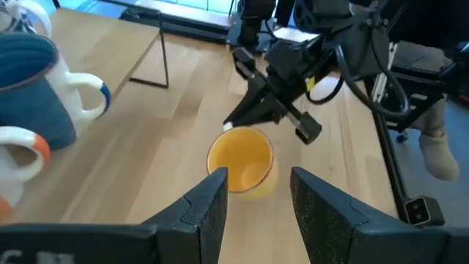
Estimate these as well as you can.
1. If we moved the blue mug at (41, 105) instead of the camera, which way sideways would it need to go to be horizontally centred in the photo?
right
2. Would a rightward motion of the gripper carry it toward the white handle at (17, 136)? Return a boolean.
false
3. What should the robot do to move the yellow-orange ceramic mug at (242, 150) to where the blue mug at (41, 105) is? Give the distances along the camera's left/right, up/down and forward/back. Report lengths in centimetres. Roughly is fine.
18 centimetres left, 5 centimetres up and 11 centimetres back
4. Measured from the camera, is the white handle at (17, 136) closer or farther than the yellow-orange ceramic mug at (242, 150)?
closer
